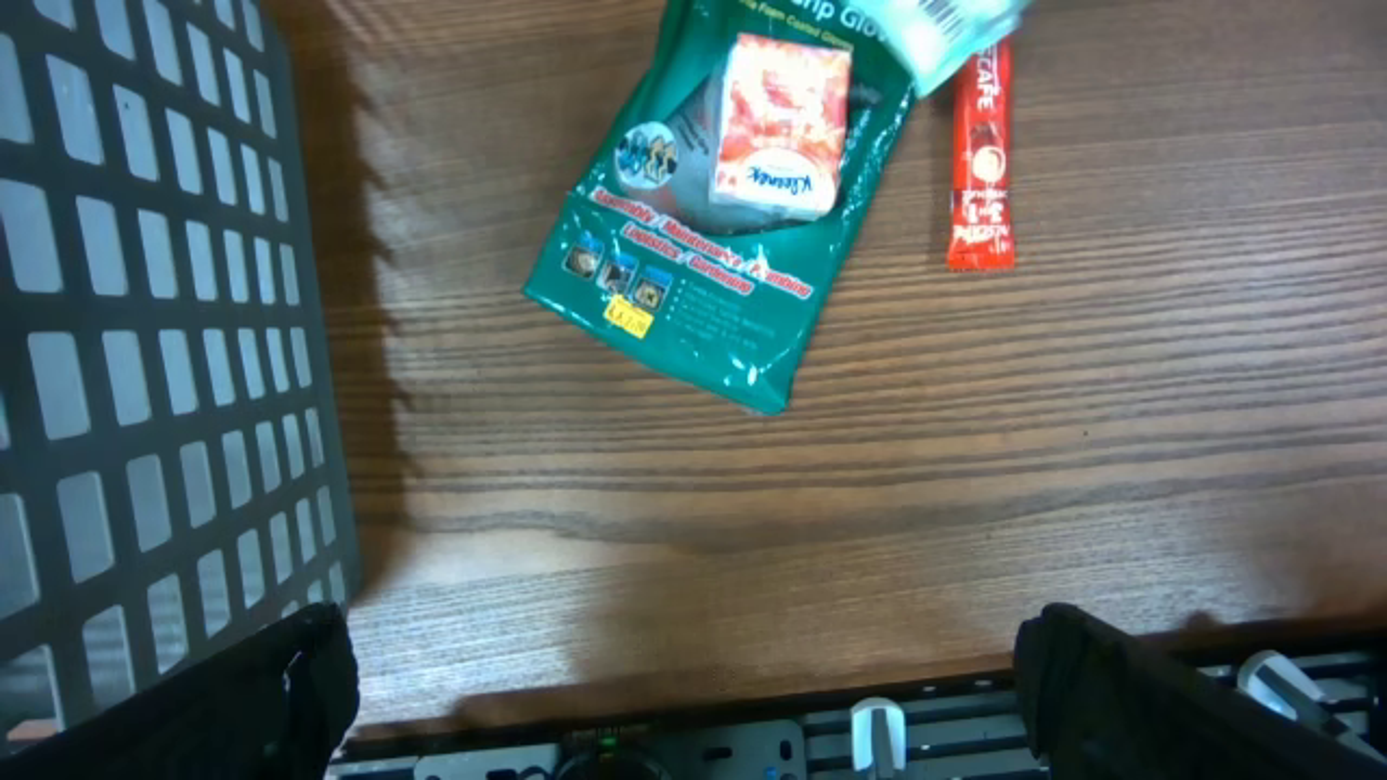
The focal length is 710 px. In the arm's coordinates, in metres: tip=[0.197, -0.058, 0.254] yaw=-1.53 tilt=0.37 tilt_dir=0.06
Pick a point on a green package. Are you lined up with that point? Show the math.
Green package: pixel (690, 274)
Spot straight below the gripper: (697, 413)
Error right in the picture ≈ -0.004 m
Error up in the picture ≈ 0.069 m
Picture right, in the arm's axes = (cos(yaw), sin(yaw)) = (cos(-1.53), sin(-1.53)) = (0.041, -0.999)
Picture up, in the arm's axes = (-sin(yaw), cos(yaw)) = (0.999, 0.041)
Move = error right · picture right + error up · picture up = -0.004 · (0.041, -0.999) + 0.069 · (0.999, 0.041) = (0.069, 0.007) m
Goal = tip + move = (0.197, -0.058) + (0.069, 0.007) = (0.266, -0.051) m
Distance to move = √(0.069² + 0.007²) = 0.069 m
Lined up (within 0.02 m)? 0.069 ≥ 0.02, so no
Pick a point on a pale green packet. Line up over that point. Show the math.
Pale green packet: pixel (937, 31)
Spot straight below the gripper: (697, 413)
Error right in the picture ≈ 0.105 m
Error up in the picture ≈ 0.179 m
Picture right, in the arm's axes = (cos(yaw), sin(yaw)) = (cos(-1.53), sin(-1.53)) = (0.041, -0.999)
Picture up, in the arm's axes = (-sin(yaw), cos(yaw)) = (0.999, 0.041)
Move = error right · picture right + error up · picture up = 0.105 · (0.041, -0.999) + 0.179 · (0.999, 0.041) = (0.183, -0.098) m
Goal = tip + move = (0.197, -0.058) + (0.183, -0.098) = (0.380, -0.156) m
Distance to move = √(0.183² + (-0.098)²) = 0.208 m
Lined up to begin with (within 0.02 m)? 0.208 ≥ 0.02, so no
